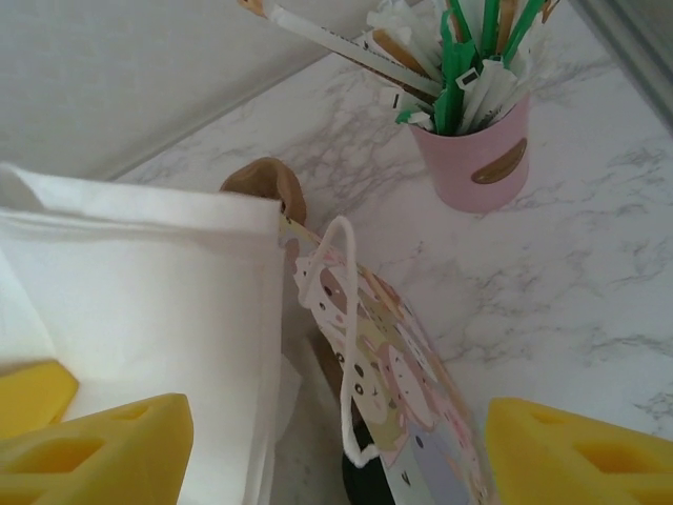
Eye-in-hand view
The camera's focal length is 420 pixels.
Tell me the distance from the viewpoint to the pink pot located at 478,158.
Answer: about 35.6 cm
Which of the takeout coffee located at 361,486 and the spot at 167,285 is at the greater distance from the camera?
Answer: the takeout coffee located at 361,486
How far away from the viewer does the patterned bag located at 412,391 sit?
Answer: about 23.7 cm
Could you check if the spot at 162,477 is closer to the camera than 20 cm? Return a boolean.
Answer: true
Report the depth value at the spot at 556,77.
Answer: about 47.3 cm
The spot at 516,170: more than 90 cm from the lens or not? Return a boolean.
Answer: false
